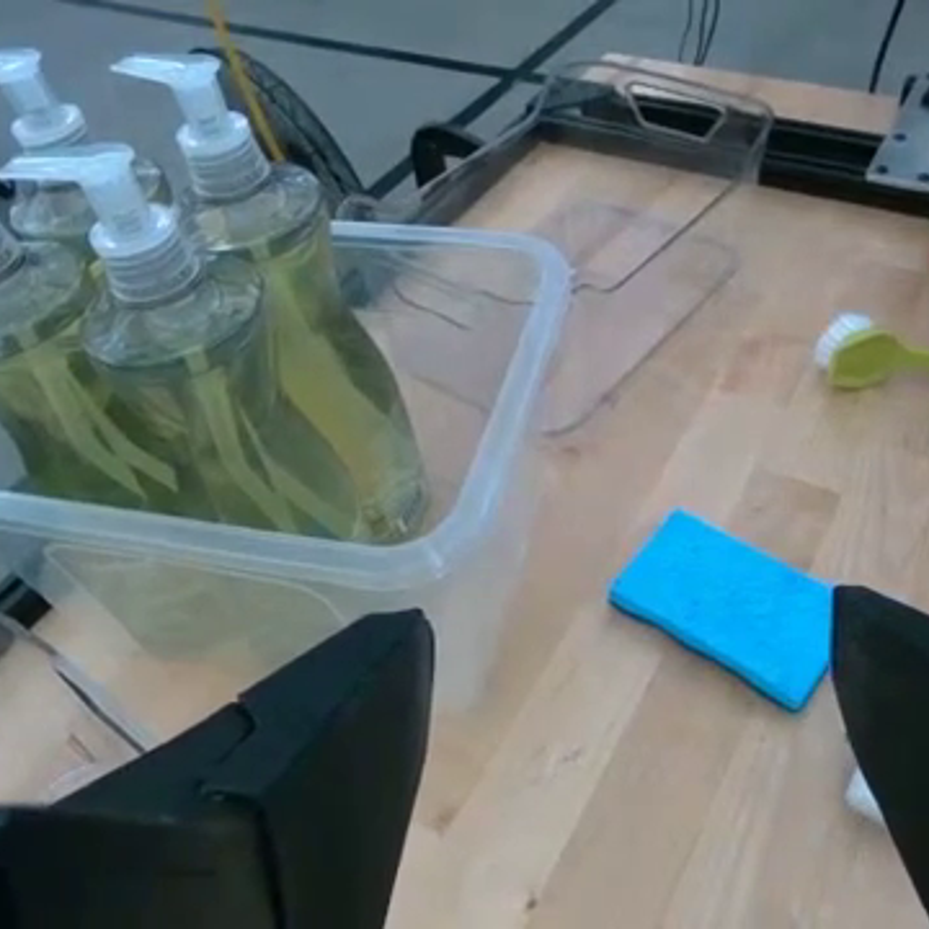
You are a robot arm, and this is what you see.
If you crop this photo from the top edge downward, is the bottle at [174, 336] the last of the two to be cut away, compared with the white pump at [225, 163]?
Yes
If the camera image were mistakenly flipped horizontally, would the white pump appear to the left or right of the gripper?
Right
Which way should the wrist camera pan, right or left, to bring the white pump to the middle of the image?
Left
